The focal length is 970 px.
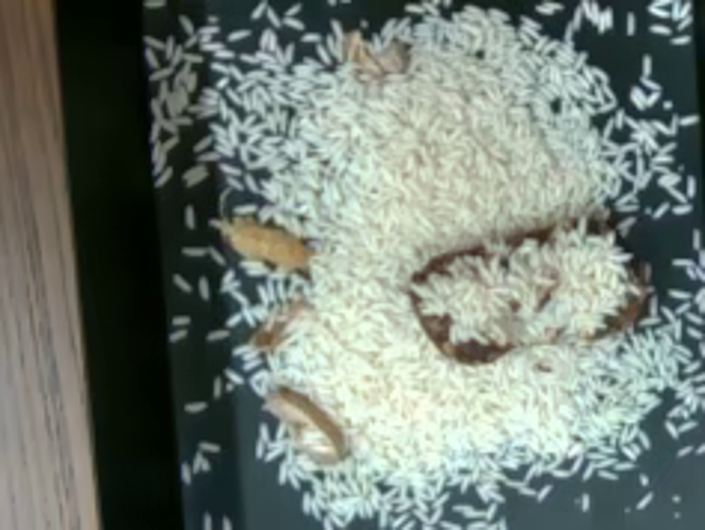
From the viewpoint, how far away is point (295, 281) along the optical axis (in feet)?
1.001

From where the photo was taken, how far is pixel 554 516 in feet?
0.972

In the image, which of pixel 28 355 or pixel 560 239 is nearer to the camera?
pixel 560 239

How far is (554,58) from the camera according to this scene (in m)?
0.296

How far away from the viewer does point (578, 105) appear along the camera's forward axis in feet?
0.968

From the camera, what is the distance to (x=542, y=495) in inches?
11.69

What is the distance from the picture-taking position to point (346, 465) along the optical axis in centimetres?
30.4

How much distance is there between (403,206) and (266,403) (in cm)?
7.3

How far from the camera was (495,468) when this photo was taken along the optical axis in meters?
0.298

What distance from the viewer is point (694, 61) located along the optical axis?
292 mm

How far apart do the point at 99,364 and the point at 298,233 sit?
70 mm

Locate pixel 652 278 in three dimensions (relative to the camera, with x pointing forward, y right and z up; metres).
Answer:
(0.292, 0.093, -0.004)

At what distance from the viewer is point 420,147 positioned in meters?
0.300

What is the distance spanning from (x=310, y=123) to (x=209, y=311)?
6.4cm

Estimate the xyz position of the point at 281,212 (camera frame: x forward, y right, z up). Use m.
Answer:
(0.306, -0.020, 0.015)

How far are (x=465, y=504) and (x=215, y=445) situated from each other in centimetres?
7.8

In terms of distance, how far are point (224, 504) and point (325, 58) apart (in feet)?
0.455

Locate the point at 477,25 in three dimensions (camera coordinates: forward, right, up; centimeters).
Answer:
(29.9, 3.8, 7.3)

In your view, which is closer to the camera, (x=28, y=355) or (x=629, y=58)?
(x=629, y=58)

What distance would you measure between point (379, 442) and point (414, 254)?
59mm
